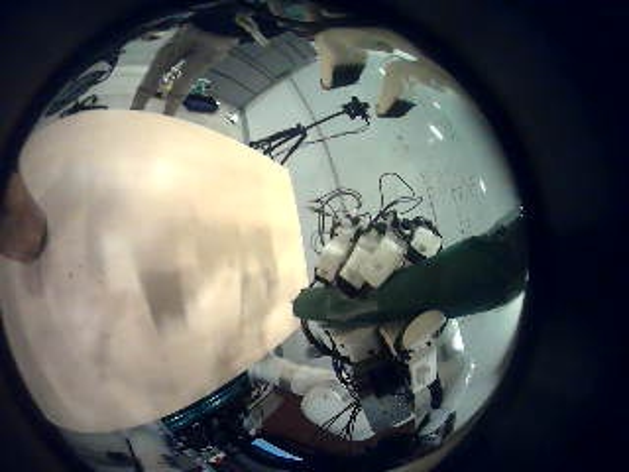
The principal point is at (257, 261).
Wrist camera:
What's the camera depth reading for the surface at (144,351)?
18.5 cm

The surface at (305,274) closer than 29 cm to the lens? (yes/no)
no

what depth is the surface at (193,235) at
28.5 cm

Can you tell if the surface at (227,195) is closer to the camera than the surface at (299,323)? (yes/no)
yes

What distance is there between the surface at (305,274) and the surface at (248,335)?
40.4 cm

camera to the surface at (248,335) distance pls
36.5 cm

